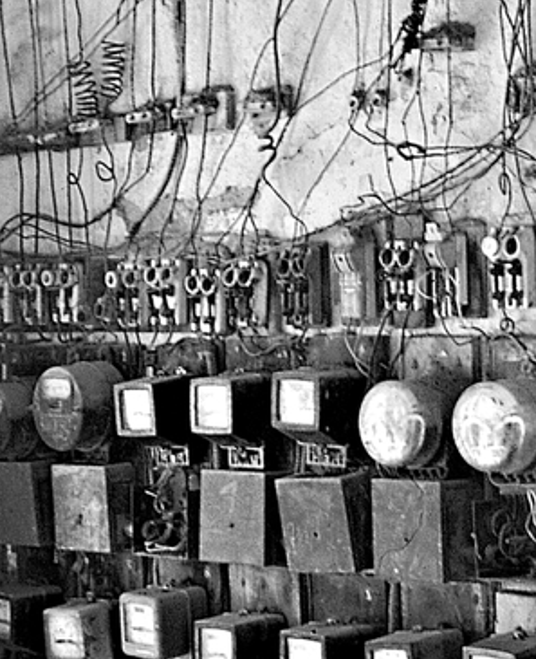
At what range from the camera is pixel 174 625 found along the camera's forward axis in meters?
3.40

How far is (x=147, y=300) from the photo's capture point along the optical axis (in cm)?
349

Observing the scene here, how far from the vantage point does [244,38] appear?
342 cm

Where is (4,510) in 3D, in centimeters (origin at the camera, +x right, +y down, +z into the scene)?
(-56, 38, 365)

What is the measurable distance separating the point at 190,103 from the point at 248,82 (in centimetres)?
13

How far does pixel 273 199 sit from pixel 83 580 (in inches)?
36.7

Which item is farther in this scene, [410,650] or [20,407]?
[20,407]

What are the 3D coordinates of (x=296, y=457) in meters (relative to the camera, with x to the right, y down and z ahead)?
(0.06, 0.24, 3.26)

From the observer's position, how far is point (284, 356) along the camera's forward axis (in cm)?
331

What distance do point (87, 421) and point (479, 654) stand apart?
3.23ft

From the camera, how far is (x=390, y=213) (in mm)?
3178

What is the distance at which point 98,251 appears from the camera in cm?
365

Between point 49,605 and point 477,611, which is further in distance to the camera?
point 49,605

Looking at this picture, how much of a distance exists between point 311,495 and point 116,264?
730 millimetres

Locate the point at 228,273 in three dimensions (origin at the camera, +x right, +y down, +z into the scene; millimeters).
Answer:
(-79, -111, 3356)

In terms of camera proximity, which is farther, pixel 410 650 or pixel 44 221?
pixel 44 221

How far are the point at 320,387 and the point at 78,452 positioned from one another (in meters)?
0.69

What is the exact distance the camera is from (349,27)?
3.25 meters

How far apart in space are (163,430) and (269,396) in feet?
0.79

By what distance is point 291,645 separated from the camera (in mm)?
3156

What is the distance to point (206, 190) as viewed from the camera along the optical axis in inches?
137
